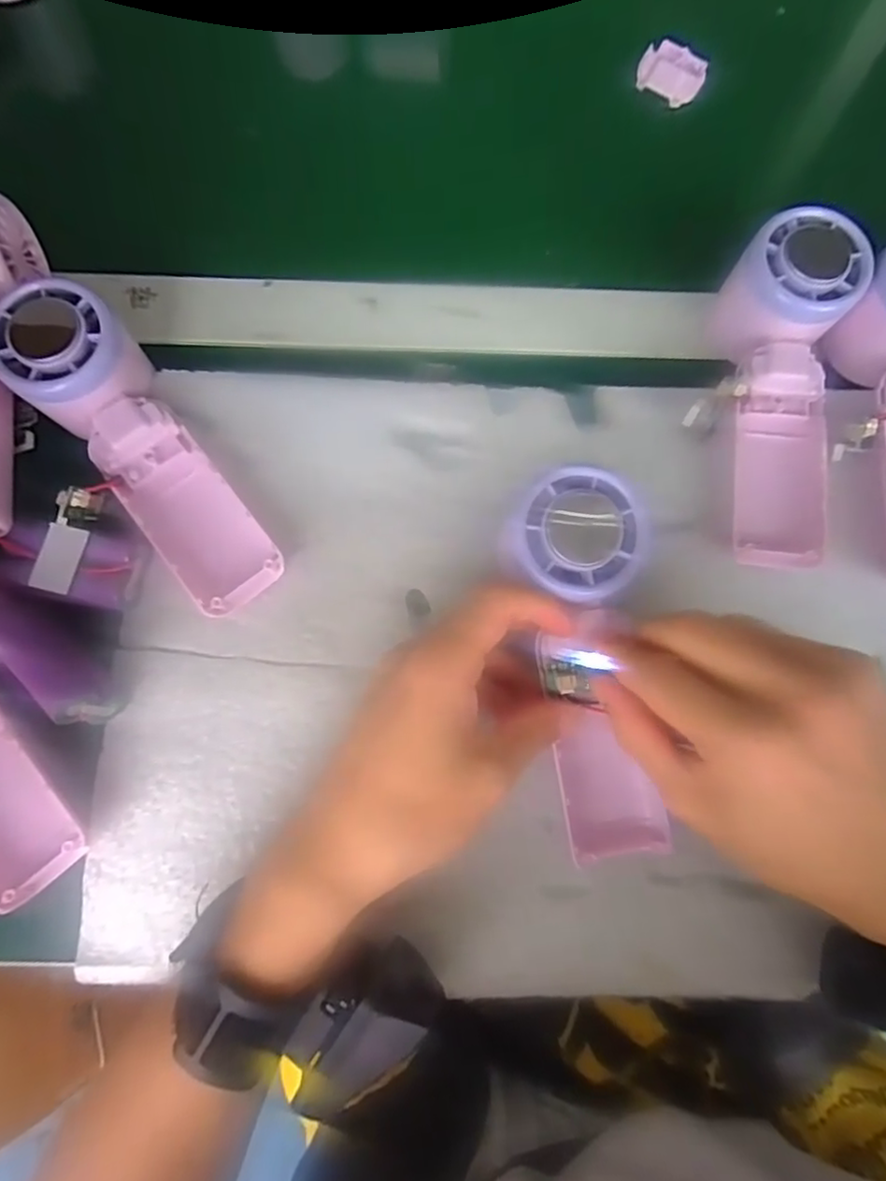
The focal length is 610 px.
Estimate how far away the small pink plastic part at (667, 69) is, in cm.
37.0
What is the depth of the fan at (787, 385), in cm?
30.0
